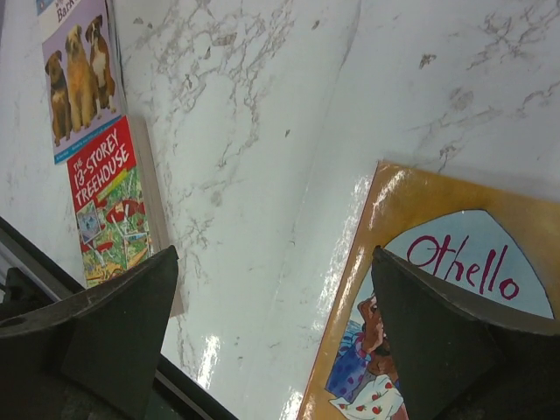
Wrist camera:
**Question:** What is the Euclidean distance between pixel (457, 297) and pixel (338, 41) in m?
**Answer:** 0.201 meters

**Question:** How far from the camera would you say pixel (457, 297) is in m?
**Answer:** 0.091 meters

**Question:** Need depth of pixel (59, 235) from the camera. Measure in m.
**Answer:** 0.442 meters

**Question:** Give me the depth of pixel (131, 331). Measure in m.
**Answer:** 0.102 meters

